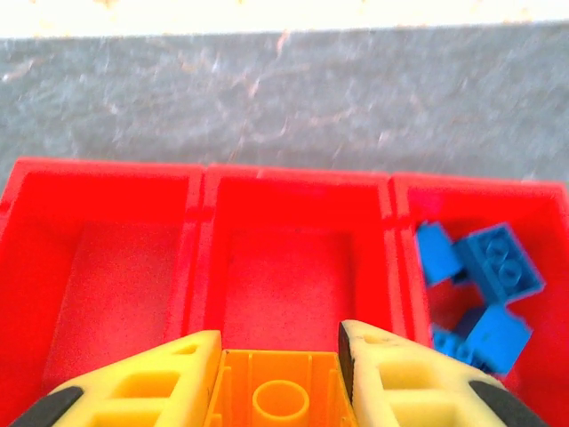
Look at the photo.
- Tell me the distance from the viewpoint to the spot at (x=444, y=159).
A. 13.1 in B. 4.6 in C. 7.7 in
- A. 13.1 in
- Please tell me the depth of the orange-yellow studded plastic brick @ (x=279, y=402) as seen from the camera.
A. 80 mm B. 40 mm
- A. 80 mm
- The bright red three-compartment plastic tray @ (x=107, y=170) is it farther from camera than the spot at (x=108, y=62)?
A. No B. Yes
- A. No
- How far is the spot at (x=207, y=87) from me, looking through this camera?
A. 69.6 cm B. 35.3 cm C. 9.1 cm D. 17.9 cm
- B. 35.3 cm
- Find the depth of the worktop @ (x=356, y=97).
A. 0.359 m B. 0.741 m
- A. 0.359 m
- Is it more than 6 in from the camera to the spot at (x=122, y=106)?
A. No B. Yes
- B. Yes
